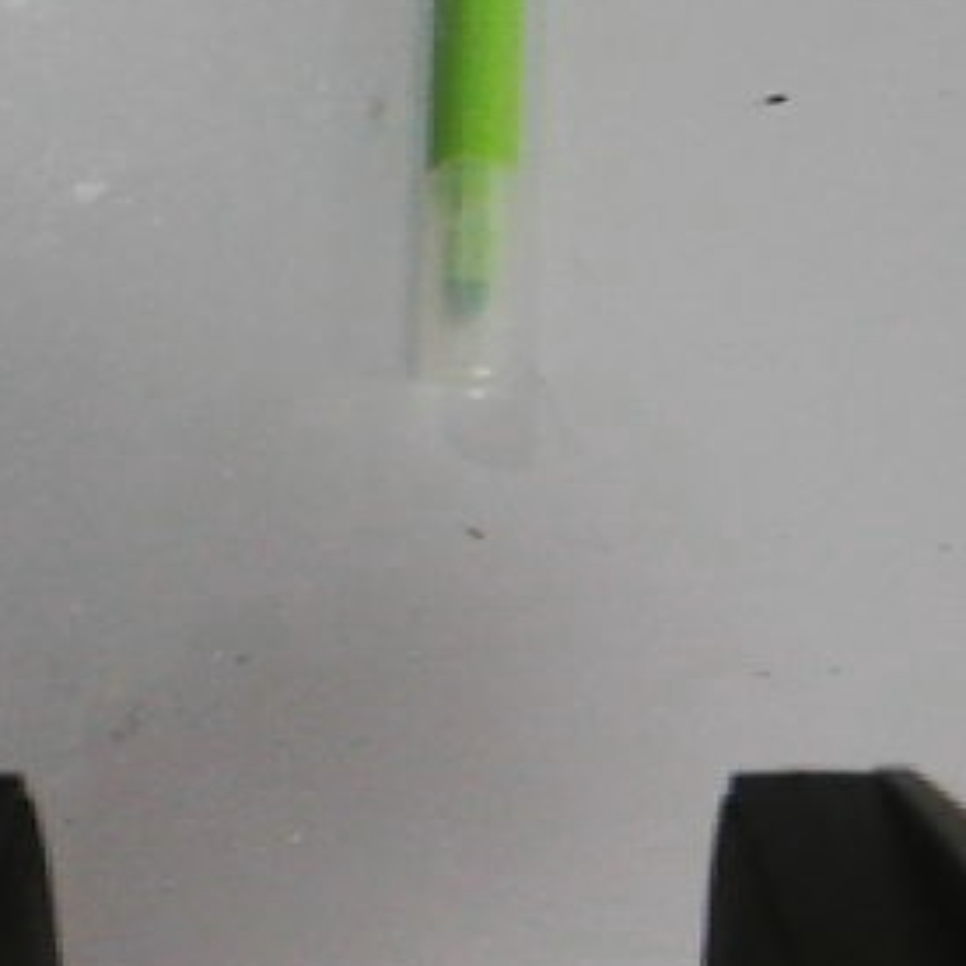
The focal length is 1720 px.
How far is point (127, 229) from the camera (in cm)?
30.2
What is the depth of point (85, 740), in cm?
28.2
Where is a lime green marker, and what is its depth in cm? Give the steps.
Position in the image: (470, 236)
Opposite edges: (436, 15), (523, 19)
Span in pixels = √((523 − 436)² + (19 − 15)²) = 87 px
Actual span ≈ 1.5 cm
Distance = focal length × actual span / span in pixels = 1720 × 1.5 / 87 = 29.7 cm
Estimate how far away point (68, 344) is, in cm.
29.7
